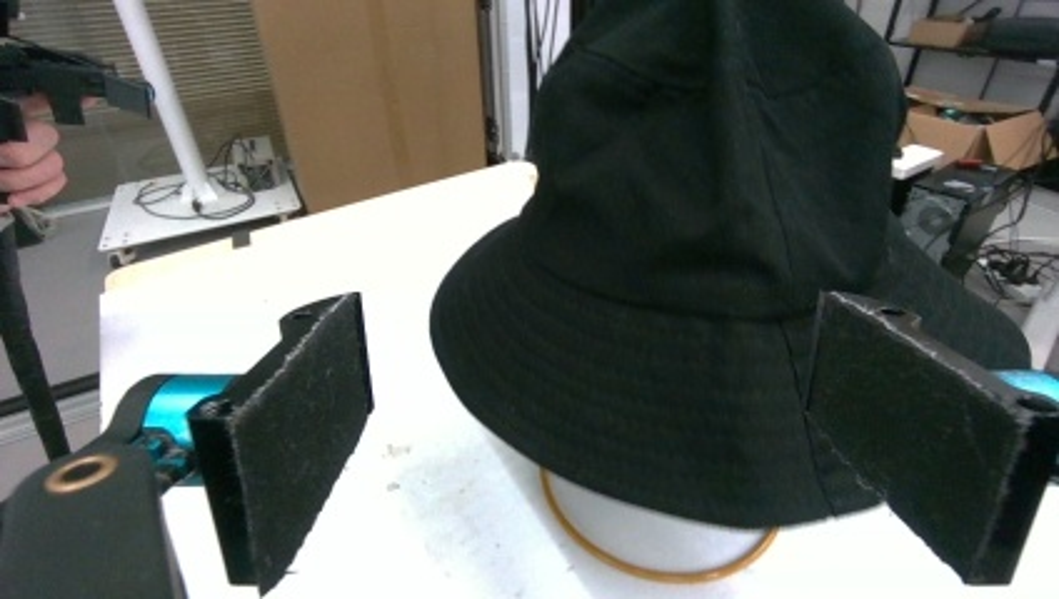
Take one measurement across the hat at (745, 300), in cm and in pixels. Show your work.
Physical size ≈ 18.3 cm
Opposite edges: (642, 505), (878, 40)
Size in pixels = √((878 − 642)² + (505 − 40)²) = 521 px
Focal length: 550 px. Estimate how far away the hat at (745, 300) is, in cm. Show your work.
Depth = focal length × physical size / size in pixels = 550 × 18.3 / 521 = 19.3 cm
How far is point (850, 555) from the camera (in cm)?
30.4
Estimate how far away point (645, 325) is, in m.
0.197
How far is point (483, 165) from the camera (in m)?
2.285
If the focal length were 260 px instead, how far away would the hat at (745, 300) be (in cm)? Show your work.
Depth = focal length × physical size / size in pixels = 260 × 18.3 / 521 = 9.1 cm
